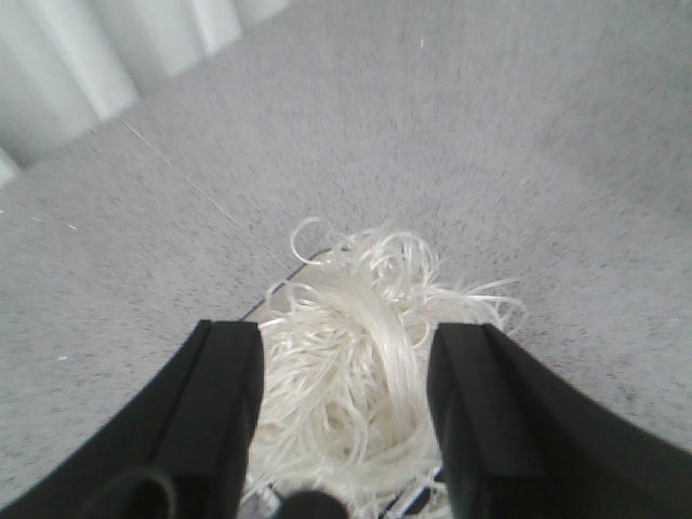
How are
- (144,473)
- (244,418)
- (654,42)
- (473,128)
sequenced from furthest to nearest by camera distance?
(654,42) → (473,128) → (244,418) → (144,473)

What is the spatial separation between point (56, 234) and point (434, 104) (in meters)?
0.344

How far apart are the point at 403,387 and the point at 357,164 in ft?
0.816

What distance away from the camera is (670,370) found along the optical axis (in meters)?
0.326

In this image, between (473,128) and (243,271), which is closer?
(243,271)

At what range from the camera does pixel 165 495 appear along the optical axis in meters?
0.069

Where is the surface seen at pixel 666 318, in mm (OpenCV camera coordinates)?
(206, 54, 345)

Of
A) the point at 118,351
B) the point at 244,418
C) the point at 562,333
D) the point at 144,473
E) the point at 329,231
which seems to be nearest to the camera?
the point at 144,473

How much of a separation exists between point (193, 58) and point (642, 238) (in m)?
0.456

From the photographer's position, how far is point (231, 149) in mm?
479

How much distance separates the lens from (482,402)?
0.088 m

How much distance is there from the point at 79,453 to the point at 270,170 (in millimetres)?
398

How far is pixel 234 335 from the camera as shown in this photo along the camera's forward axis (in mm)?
105

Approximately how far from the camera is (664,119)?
1.472ft

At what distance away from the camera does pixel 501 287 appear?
14.60 inches

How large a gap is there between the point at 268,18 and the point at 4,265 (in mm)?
367

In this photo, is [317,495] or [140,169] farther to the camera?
[140,169]

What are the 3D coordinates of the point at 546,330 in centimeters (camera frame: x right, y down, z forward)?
(13.1, 6.2, 34.9)

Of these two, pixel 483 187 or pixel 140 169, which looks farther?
pixel 140 169

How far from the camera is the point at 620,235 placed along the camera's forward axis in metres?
0.386

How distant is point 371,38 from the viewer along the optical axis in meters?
0.557

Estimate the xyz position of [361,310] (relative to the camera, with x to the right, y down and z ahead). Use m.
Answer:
(0.007, 0.035, 0.245)
